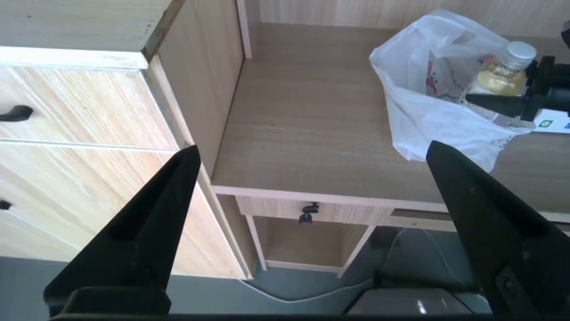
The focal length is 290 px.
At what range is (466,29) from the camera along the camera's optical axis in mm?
526

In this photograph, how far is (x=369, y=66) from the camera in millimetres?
635

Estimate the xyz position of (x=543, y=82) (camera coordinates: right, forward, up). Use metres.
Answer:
(0.345, 0.392, 0.112)

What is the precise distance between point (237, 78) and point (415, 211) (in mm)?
423

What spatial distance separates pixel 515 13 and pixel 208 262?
0.951 m

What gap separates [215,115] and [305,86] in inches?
8.33

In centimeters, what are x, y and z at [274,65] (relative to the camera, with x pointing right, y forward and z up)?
(-2.0, 63.3, 21.5)

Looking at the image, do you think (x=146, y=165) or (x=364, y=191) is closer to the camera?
(x=146, y=165)

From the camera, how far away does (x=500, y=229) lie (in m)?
0.085

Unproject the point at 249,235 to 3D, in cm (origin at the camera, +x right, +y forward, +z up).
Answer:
(-9.6, 83.1, -19.4)

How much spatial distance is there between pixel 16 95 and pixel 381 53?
55.3cm

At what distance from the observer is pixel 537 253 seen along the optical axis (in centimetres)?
7.3

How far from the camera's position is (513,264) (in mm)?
79

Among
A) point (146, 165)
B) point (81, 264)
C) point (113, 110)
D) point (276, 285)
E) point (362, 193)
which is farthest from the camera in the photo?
point (276, 285)

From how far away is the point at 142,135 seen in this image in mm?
356

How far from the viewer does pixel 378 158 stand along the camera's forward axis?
1.641 ft

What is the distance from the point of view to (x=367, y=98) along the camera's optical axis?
580mm

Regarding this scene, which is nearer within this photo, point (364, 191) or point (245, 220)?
point (364, 191)

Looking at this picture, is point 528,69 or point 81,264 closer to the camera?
point 81,264

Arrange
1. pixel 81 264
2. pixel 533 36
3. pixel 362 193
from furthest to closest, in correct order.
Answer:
pixel 533 36, pixel 362 193, pixel 81 264

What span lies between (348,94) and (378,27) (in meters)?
0.242

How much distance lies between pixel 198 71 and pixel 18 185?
403mm

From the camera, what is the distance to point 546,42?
67.7cm
